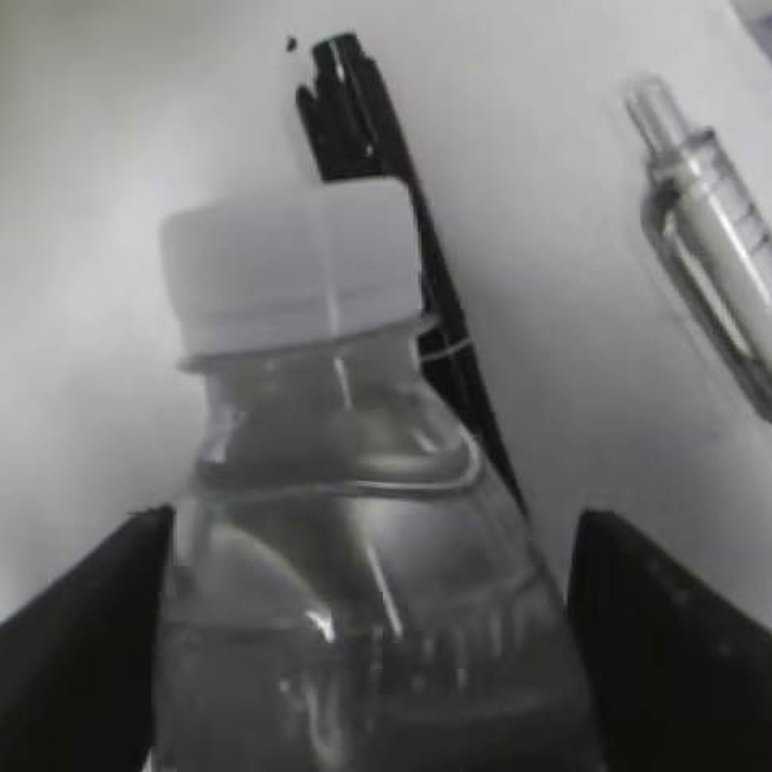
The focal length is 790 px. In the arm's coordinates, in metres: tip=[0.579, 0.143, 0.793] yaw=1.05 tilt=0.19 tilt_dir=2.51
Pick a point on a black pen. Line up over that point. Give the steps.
Black pen: at (459, 367)
Where the gripper would land: (375, 589)
Offset right in the image: about 0.013 m
Offset up in the image: about 0.032 m
Image right, in the arm's axes = (cos(yaw), sin(yaw)) = (cos(1.05), sin(1.05)) = (0.498, 0.867)
Image up, in the arm's axes = (-sin(yaw), cos(yaw)) = (-0.867, 0.498)
Move = offset right * image right + offset up * image up = 0.013 * (0.498, 0.867) + 0.032 * (-0.867, 0.498) = (-0.021, 0.027) m
Target = tip + move = (0.579, 0.143) + (-0.021, 0.027) = (0.558, 0.170) m
Distance to move = sqrt((-0.021)^2 + 0.027^2) = 0.034 m
Lined up already (within 0.02 m)? 0.034 >= 0.02, so no
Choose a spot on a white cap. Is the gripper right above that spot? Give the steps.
White cap: at (285, 266)
Where the gripper would land: (375, 589)
Offset right in the image: about -0.013 m
Offset up in the image: about 0.049 m
Image right, in the arm's axes = (cos(yaw), sin(yaw)) = (cos(1.05), sin(1.05)) = (0.498, 0.867)
Image up, in the arm's axes = (-sin(yaw), cos(yaw)) = (-0.867, 0.498)
Move = offset right * image right + offset up * image up = -0.013 * (0.498, 0.867) + 0.049 * (-0.867, 0.498) = (-0.049, 0.013) m
Target = tip + move = (0.579, 0.143) + (-0.049, 0.013) = (0.530, 0.156) m
Distance to move = sqrt((-0.049)^2 + 0.013^2) = 0.051 m
Lined up (within 0.02 m)? 0.051 >= 0.02, so no
